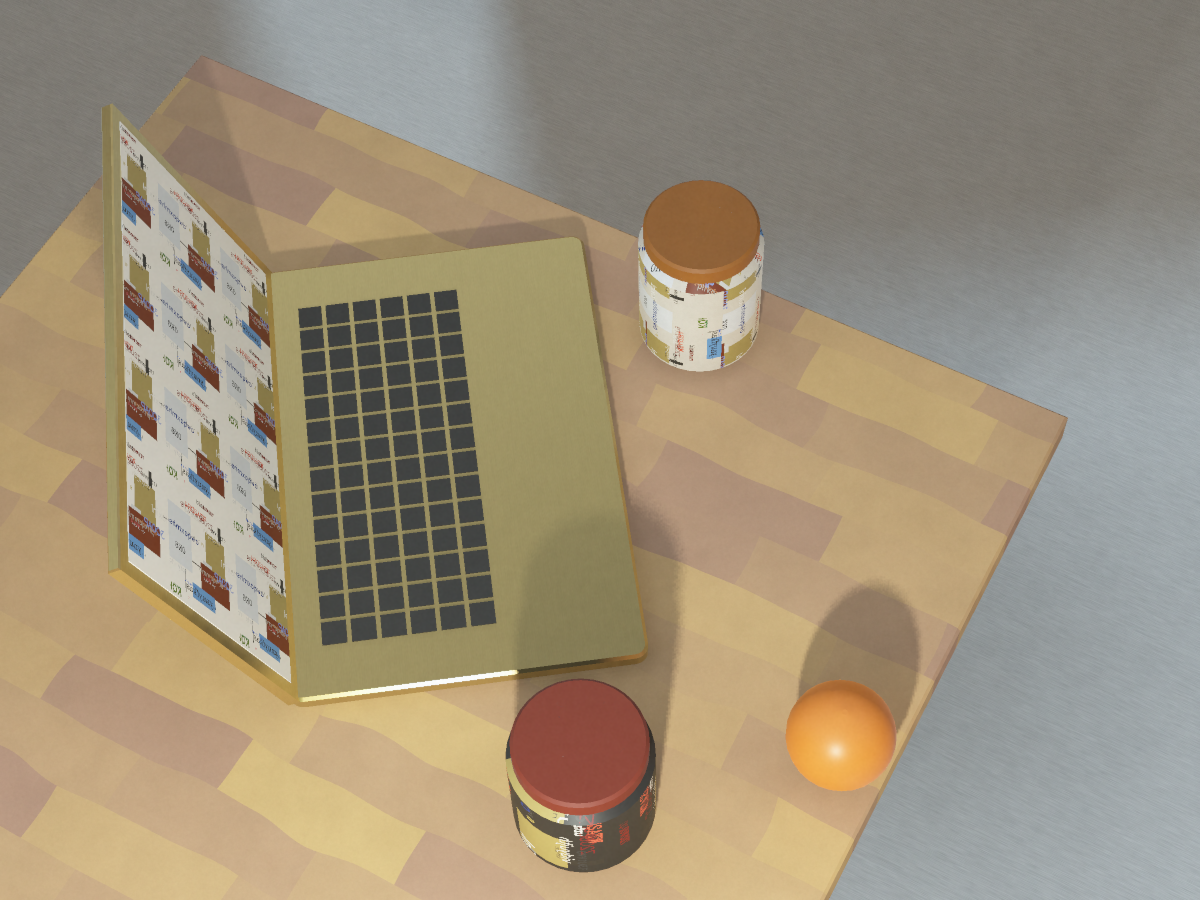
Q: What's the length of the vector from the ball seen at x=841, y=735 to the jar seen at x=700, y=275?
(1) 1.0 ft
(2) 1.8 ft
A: 1
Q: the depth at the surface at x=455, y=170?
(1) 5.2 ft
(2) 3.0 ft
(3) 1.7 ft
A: 1
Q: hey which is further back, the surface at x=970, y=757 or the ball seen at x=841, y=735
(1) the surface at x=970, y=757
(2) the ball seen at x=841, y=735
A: 1
